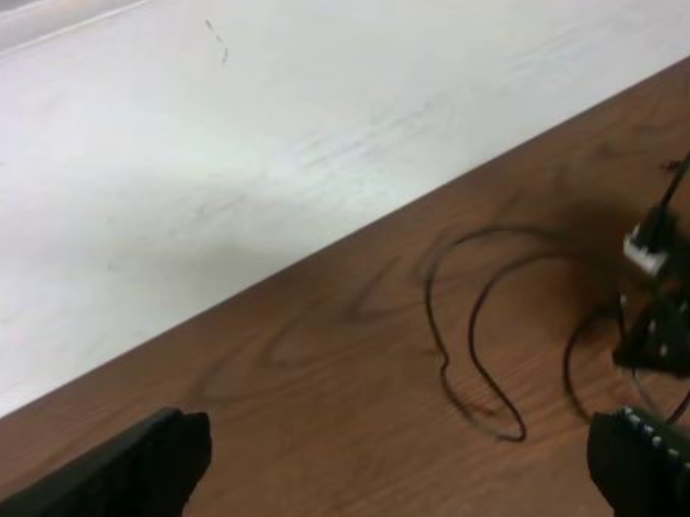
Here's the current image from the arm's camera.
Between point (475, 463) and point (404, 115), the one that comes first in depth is point (475, 463).
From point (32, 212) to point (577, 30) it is 61.7 cm.
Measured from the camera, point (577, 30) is 58.2 cm away.
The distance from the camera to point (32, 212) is 43.8 cm.
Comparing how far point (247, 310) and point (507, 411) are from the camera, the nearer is point (507, 411).
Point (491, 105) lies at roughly 60.8 cm from the camera.
